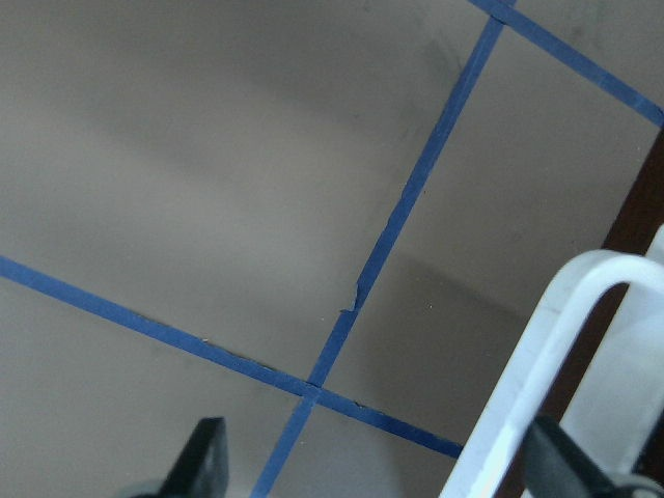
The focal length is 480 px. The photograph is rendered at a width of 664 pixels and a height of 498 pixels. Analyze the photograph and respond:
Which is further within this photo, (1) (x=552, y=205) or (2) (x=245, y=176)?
(1) (x=552, y=205)

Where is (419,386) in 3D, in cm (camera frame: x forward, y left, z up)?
(29.9, -5.1, -8.8)

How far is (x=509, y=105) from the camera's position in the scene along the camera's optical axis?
279mm

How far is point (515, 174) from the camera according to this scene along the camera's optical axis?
286 mm

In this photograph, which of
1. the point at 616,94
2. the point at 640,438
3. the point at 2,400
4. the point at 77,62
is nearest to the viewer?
the point at 640,438

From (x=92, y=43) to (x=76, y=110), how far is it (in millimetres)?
35

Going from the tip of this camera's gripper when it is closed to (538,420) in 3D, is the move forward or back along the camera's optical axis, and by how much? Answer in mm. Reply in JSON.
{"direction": "back", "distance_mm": 23}

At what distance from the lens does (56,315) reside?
25.8 centimetres

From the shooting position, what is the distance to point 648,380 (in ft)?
0.594

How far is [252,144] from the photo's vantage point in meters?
0.260

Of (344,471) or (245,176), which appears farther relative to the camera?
(344,471)

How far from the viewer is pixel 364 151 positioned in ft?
0.886

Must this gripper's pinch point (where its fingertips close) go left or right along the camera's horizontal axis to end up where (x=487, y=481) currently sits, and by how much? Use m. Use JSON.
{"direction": "right", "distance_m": 0.035}

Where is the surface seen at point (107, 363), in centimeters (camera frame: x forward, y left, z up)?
(26.6, 12.8, -6.6)

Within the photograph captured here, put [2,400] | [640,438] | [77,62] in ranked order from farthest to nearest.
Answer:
1. [2,400]
2. [77,62]
3. [640,438]

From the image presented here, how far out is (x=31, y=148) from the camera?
0.243 meters

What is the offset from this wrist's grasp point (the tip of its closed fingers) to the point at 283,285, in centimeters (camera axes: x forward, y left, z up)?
(11.5, 4.2, 3.7)

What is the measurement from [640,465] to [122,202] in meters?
0.264

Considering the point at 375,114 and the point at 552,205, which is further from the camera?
the point at 552,205

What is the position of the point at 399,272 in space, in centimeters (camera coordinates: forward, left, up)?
(28.5, -3.7, -1.6)

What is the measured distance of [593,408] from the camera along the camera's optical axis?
187 mm

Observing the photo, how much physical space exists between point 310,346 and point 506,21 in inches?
8.57

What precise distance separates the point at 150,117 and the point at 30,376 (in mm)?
155

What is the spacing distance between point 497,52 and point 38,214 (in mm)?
265

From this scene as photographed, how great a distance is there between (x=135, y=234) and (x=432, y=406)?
20.4 cm

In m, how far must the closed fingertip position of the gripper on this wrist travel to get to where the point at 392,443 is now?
0.158

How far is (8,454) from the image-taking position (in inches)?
10.46
